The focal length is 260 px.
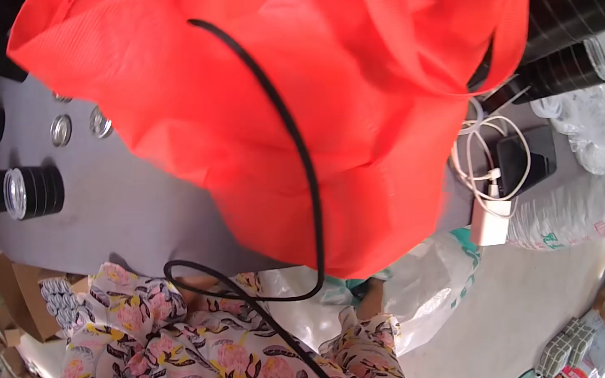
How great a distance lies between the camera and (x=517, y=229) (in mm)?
754

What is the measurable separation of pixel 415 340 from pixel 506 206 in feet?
1.282

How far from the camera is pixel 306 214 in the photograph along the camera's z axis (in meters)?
0.154

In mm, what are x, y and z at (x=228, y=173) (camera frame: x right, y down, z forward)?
(-40, -8, 135)

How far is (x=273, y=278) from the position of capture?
1.700 ft

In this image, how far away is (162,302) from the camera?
0.814 ft

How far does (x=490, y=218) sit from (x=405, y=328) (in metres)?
0.309

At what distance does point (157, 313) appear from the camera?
0.237 metres

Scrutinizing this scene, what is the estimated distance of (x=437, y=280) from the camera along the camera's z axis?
0.413 metres

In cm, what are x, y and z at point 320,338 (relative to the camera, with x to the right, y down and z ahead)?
(3.2, 33.7, 50.8)

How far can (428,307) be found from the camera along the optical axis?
393mm

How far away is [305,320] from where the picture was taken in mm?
518

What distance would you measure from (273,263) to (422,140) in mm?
188

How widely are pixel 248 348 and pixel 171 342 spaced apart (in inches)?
3.27

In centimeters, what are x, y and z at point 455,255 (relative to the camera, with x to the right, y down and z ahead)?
(33.3, 15.7, 48.7)

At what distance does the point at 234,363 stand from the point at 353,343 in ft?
0.680

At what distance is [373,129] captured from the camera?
184 millimetres
